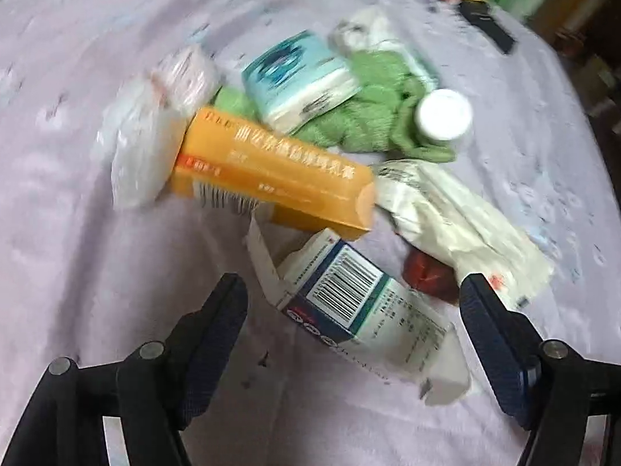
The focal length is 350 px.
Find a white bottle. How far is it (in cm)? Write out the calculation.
Location: (442, 115)
Edges: (414, 115), (473, 115)
Apparent size = 473 - 414 = 59 px
True size: about 3.3 cm
Distance from the camera = focal length * true size / apparent size = 350 * 3.3 / 59 = 19.6 cm
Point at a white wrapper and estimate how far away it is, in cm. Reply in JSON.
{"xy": [460, 223], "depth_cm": 18.4}
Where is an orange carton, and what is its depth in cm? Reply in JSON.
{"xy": [272, 178], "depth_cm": 17.0}
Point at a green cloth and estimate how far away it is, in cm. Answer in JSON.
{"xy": [374, 103], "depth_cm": 20.2}
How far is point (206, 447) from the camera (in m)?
0.109
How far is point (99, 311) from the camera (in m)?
0.119
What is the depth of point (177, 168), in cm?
15.2
